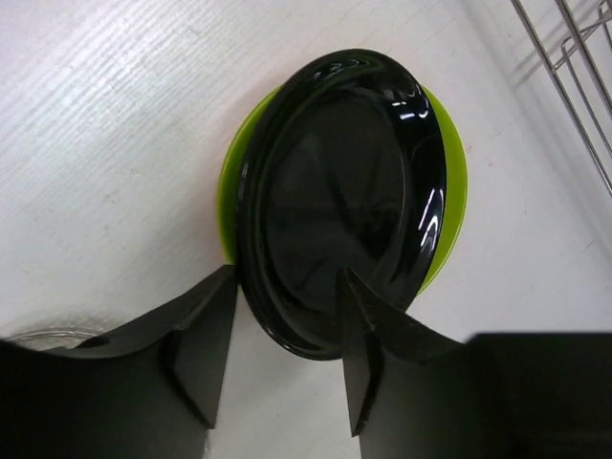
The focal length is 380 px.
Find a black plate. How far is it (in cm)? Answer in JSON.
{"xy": [342, 185], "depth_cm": 19.9}
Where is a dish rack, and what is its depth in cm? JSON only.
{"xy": [575, 42], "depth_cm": 25.0}
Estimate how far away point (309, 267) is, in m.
0.20
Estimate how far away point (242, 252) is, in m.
0.17
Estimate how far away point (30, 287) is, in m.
0.19
